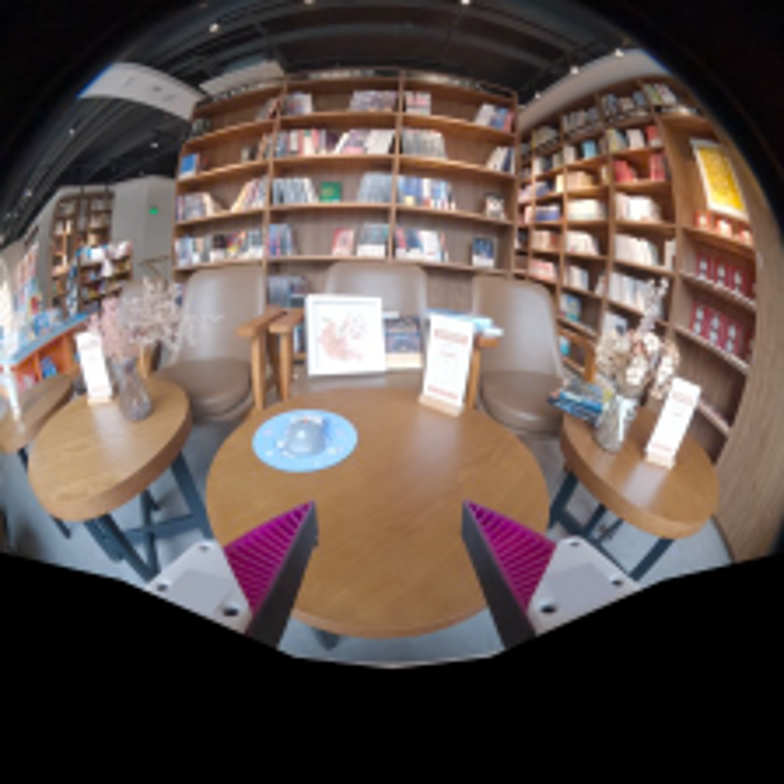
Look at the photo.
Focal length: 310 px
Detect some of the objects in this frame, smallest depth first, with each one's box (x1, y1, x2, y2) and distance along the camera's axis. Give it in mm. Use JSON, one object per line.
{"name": "gray mouse", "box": [284, 416, 326, 455], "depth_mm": 515}
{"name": "glass vase", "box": [595, 392, 640, 452], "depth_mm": 566}
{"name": "blue round placemat", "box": [252, 410, 357, 472], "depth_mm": 590}
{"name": "white sign stand", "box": [420, 315, 472, 416], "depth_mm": 693}
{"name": "white framed picture", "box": [304, 294, 385, 374], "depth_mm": 1096}
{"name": "brown leather chair", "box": [158, 266, 284, 420], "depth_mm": 1113}
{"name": "book", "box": [385, 315, 424, 371], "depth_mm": 1182}
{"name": "brown leather chair", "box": [290, 262, 427, 396], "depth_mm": 1238}
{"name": "brown leather chair", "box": [472, 276, 564, 438], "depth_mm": 1299}
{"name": "book", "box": [318, 182, 343, 203], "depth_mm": 1843}
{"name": "book", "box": [357, 224, 388, 259], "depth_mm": 1886}
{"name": "book", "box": [472, 238, 497, 270], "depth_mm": 2041}
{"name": "book", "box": [332, 228, 354, 256], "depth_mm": 2063}

